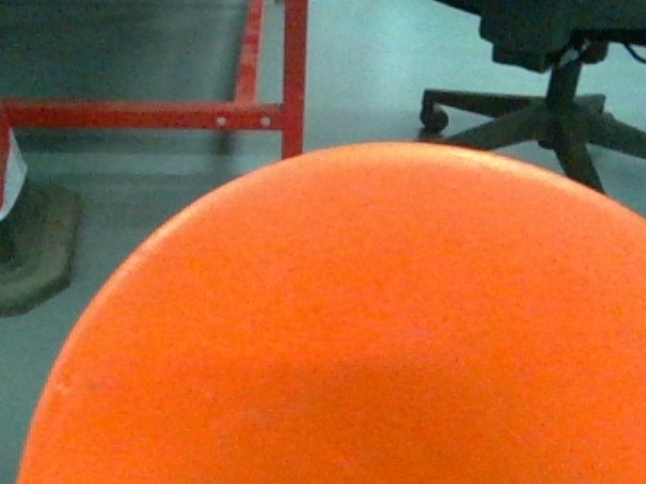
Query: At what distance from the camera does point [588, 282] appear?
Result: 0.075 meters
Query: Is point [98, 239] out past 0.9 meters from the camera? Reply YES or NO.
Result: YES
Query: 0.041 meters: is point [125, 395] farther than that from the camera? Reply YES or NO.
Result: YES
Query: Where along the depth axis is point [627, 301], counting from the camera?
Result: 0.074 meters
Query: What is the depth value of point [490, 403]?
Result: 0.069 meters
Query: What's the depth to point [182, 411]?
Result: 0.069 meters
